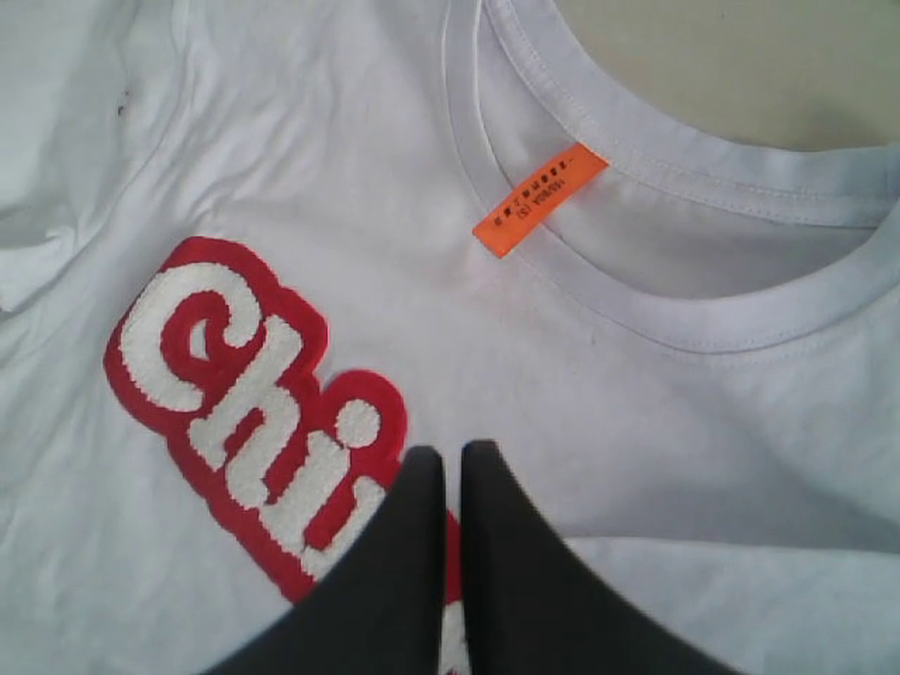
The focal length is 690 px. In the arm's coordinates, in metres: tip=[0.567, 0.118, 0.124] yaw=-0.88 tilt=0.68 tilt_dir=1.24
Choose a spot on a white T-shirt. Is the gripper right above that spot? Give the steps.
White T-shirt: pixel (677, 362)
Where the gripper would land: (583, 483)
Gap right in the image ≈ 0.030 m
Gap up in the image ≈ 0.038 m
Image right, in the arm's axes = (cos(yaw), sin(yaw)) = (cos(-0.88), sin(-0.88)) = (0.637, -0.771)
Image up, in the arm's axes = (-sin(yaw), cos(yaw)) = (0.771, 0.637)
Move = gap right × image right + gap up × image up = 0.030 × (0.637, -0.771) + 0.038 × (0.771, 0.637) = (0.048, 0.001) m
Goal = tip + move = (0.567, 0.118) + (0.048, 0.001) = (0.615, 0.119) m
Length of the move = √(0.048² + 0.001²) = 0.048 m
Lined up (within 0.02 m)? 0.048 ≥ 0.02, so no
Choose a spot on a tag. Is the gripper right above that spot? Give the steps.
Tag: pixel (536, 197)
Where the gripper would land: (583, 483)
Gap right in the image ≈ -0.011 m
Gap up in the image ≈ 0.095 m
Image right, in the arm's axes = (cos(yaw), sin(yaw)) = (cos(-0.88), sin(-0.88)) = (0.637, -0.771)
Image up, in the arm's axes = (-sin(yaw), cos(yaw)) = (0.771, 0.637)
Move = gap right × image right + gap up × image up = -0.011 × (0.637, -0.771) + 0.095 × (0.771, 0.637) = (0.066, 0.069) m
Goal = tip + move = (0.567, 0.118) + (0.066, 0.069) = (0.633, 0.187) m
Length of the move = √(0.066² + 0.069²) = 0.095 m
Lined up (within 0.02 m)? 0.095 ≥ 0.02, so no
